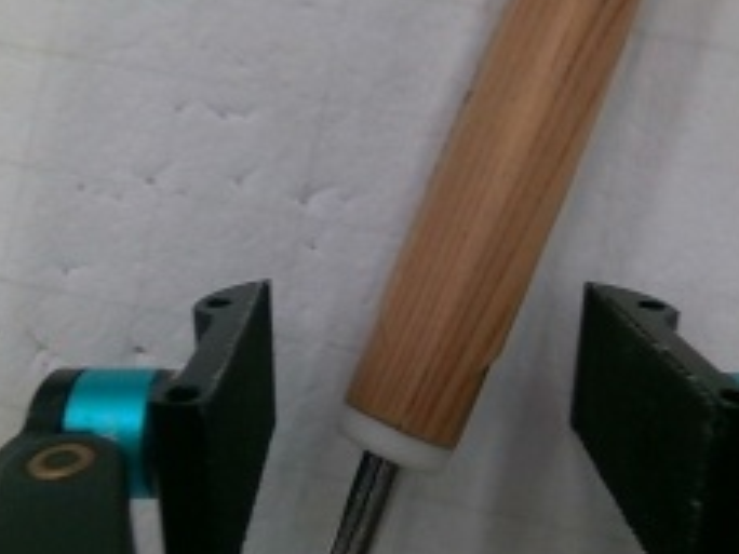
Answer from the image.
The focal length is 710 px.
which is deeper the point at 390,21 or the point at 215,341 the point at 390,21
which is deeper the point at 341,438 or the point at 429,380 the point at 341,438
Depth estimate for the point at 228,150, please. around 11.5 cm
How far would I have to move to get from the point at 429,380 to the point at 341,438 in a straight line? around 2.8 cm
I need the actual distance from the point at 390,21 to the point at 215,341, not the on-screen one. around 6.5 cm
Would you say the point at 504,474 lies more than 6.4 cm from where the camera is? yep
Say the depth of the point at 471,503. around 10.8 cm
